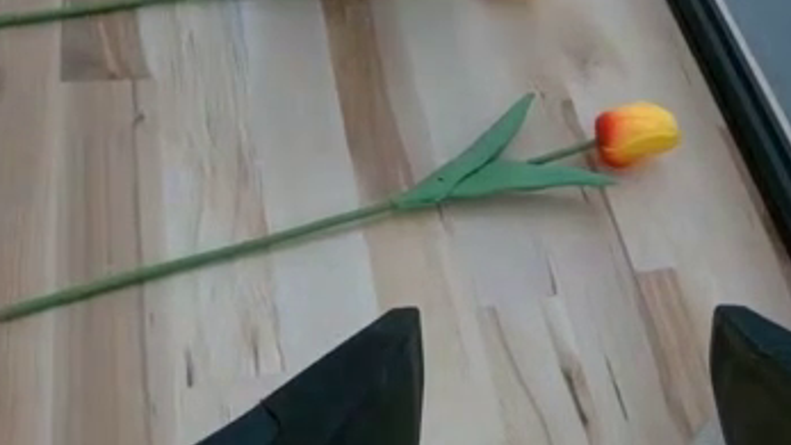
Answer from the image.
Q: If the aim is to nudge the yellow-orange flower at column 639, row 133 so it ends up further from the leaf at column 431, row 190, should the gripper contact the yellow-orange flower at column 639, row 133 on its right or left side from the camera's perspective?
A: left
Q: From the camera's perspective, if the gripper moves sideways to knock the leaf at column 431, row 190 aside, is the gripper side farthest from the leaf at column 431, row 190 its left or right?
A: right
